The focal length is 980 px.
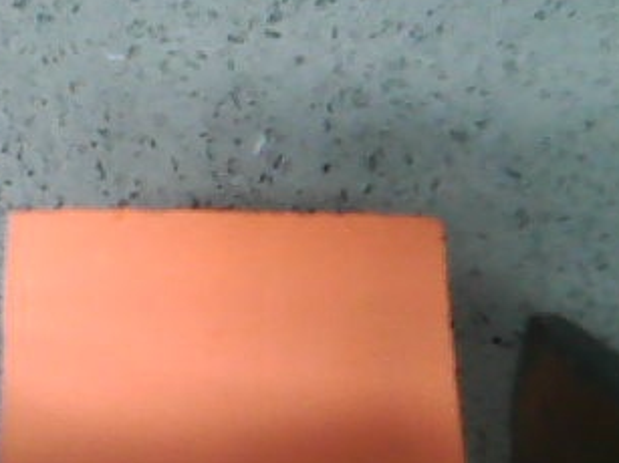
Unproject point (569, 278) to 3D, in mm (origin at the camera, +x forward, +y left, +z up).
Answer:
(214, -53, -9)

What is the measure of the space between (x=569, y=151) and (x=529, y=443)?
0.115 metres

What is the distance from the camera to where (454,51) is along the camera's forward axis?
0.223 m

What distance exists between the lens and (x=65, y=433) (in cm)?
12.5

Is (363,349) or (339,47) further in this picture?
(339,47)

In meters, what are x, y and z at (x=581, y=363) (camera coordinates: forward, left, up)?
(0.106, -0.027, -0.013)

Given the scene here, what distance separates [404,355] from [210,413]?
2.7cm

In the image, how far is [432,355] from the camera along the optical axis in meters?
0.136

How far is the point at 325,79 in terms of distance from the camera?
21.6 centimetres

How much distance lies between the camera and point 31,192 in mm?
197

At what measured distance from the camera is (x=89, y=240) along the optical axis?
5.16 inches

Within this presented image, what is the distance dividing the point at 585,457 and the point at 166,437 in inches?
1.98

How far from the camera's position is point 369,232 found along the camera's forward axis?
13.8 cm

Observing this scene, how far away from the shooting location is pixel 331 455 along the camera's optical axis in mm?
130

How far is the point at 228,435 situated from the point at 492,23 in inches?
5.22

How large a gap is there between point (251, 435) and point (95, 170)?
0.090m

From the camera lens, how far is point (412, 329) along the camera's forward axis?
5.35 inches

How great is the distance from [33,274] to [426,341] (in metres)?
0.053

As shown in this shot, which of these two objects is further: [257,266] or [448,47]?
[448,47]

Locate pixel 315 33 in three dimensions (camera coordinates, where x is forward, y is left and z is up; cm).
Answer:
(21.8, -0.2, 4.4)

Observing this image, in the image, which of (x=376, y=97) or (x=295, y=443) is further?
(x=376, y=97)
